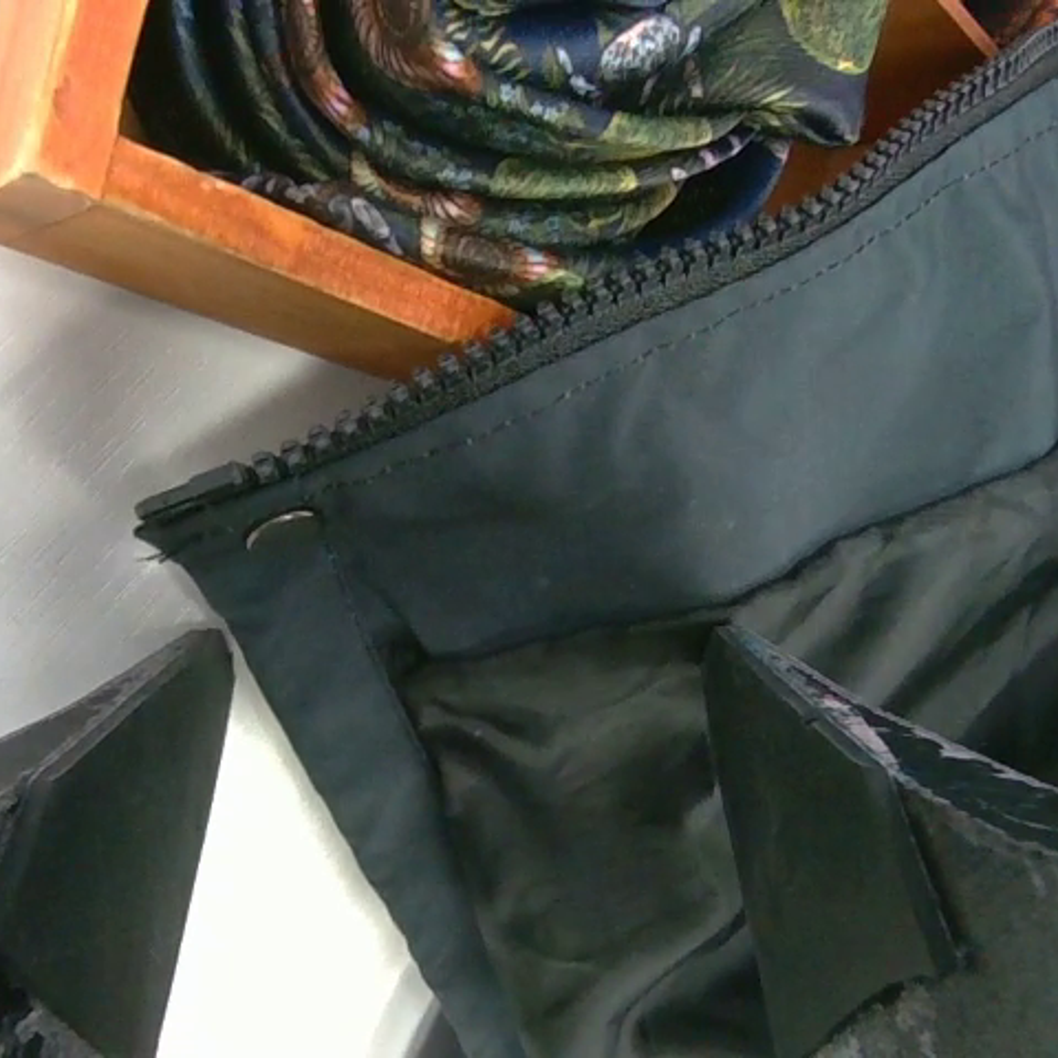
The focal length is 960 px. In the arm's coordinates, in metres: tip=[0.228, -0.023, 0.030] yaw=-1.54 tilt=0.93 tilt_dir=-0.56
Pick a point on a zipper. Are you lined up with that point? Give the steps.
Zipper: pixel (673, 276)
Going straight down, the gripper lands at: (466, 651)
Offset right in the image ≈ 0.007 m
Offset up in the image ≈ 0.054 m
Image right, in the arm's axes = (cos(yaw), sin(yaw)) = (cos(-1.54), sin(-1.54)) = (0.031, -1.000)
Image up, in the arm's axes = (-sin(yaw), cos(yaw)) = (1.000, 0.031)
Move = offset right × image right + offset up × image up = 0.007 × (0.031, -1.000) + 0.054 × (1.000, 0.031) = (0.054, -0.005) m
New position = tip + move = (0.228, -0.023) + (0.054, -0.005) = (0.282, -0.028) m
Distance to move = √(0.054² + (-0.005)²) = 0.054 m
Lined up (within 0.02 m)? 0.054 ≥ 0.02, so no
